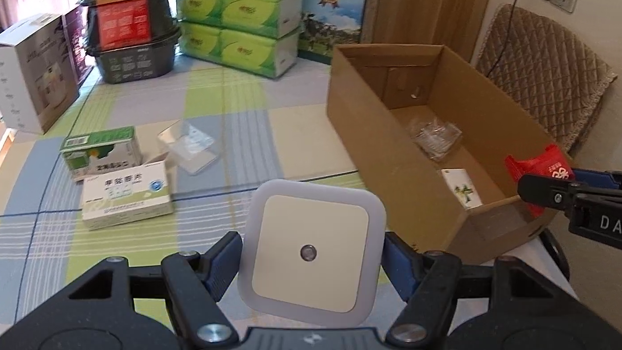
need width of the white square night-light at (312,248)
That'd be about 6 cm.

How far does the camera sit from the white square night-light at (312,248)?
Estimated at 14 cm.

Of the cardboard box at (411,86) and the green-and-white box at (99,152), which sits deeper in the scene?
The cardboard box is the more distant one.

